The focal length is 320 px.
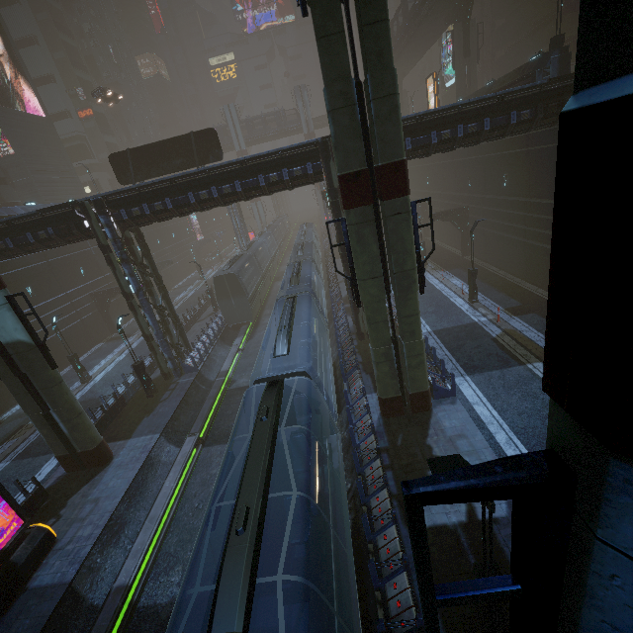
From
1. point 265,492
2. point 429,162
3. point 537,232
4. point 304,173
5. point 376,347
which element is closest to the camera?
point 265,492

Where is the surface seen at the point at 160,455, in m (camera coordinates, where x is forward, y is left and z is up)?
(16.00, 7.88, -7.03)

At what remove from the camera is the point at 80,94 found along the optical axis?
64312 mm

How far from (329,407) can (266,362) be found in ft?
39.2

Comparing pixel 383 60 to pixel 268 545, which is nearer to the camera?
pixel 268 545

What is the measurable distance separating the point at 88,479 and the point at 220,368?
34.1 feet

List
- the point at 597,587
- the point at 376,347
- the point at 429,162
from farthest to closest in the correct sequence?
the point at 429,162 > the point at 376,347 > the point at 597,587

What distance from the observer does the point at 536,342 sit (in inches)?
660

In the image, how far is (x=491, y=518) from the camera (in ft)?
17.6

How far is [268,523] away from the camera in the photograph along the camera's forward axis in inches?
300

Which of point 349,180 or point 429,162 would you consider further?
point 429,162

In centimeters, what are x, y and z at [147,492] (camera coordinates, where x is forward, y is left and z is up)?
(1428, 761, -792)

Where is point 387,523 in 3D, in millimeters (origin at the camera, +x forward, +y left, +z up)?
(9312, -2081, -6097)

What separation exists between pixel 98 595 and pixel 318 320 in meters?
14.1

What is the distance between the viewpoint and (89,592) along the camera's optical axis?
10.7 metres

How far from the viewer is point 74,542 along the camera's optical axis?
1192cm

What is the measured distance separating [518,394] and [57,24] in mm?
96587

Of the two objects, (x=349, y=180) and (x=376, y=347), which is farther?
(x=376, y=347)

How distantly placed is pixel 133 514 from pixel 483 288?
25.6 metres

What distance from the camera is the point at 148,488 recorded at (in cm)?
1445

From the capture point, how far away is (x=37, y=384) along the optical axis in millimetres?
13531

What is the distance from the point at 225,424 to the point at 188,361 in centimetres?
679

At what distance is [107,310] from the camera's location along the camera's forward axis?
3394 centimetres
